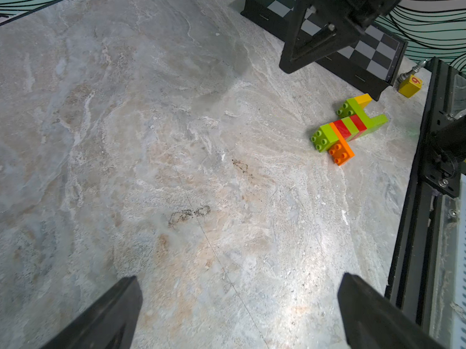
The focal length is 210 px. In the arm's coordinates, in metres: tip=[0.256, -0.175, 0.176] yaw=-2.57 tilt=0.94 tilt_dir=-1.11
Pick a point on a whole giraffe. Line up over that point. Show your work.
Whole giraffe: at (348, 126)
Going straight down, the gripper lands at: (215, 280)
Gap right in the image ~ 0.213 m
Gap up in the image ~ 0.218 m
Image right, in the arm's axes = (cos(yaw), sin(yaw)) = (cos(-2.57), sin(-2.57)) = (-0.841, -0.541)
Image up, in the arm's axes = (-sin(yaw), cos(yaw)) = (0.541, -0.841)
Move = gap right * image right + gap up * image up = 0.213 * (-0.841, -0.541) + 0.218 * (0.541, -0.841) = (-0.061, -0.299) m
Target = tip + move = (0.256, -0.175) + (-0.061, -0.299) = (0.195, -0.474) m
Distance to move = sqrt((-0.061)**2 + (-0.299)**2) = 0.305 m
Lined up already (within 0.02 m)? 0.305 >= 0.02, so no
